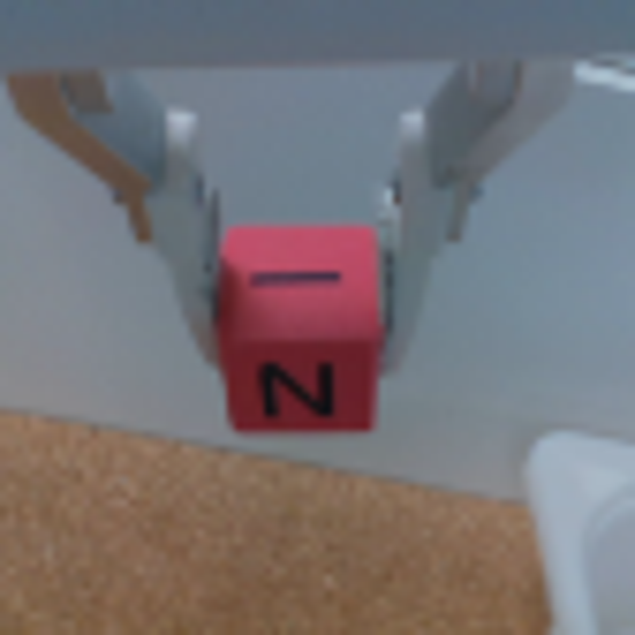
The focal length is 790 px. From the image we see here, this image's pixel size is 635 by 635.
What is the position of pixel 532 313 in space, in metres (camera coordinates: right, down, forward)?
(0.101, -0.002, 0.386)

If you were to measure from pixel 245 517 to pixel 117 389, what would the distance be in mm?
95

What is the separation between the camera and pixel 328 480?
1.441 ft

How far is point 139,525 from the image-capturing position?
38.9cm

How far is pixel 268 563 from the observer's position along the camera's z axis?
38.7 centimetres

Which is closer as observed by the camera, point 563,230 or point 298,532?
point 563,230

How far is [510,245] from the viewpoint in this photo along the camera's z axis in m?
0.366

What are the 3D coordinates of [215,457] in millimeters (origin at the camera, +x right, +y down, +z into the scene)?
(-60, 76, 434)

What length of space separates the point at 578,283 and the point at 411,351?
8.6 centimetres

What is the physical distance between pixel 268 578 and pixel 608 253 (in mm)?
221

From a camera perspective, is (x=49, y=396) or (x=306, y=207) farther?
(x=49, y=396)

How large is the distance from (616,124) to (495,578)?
0.230 meters

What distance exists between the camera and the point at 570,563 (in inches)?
11.72

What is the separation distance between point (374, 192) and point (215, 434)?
167mm

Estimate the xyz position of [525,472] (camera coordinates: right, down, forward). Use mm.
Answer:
(85, 66, 340)

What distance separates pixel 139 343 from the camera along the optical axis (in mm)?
404

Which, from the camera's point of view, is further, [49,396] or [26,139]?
[49,396]

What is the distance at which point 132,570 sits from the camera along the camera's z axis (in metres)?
0.368

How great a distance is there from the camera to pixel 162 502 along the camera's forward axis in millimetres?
403

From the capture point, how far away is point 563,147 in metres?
0.340

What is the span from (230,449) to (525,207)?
0.672ft
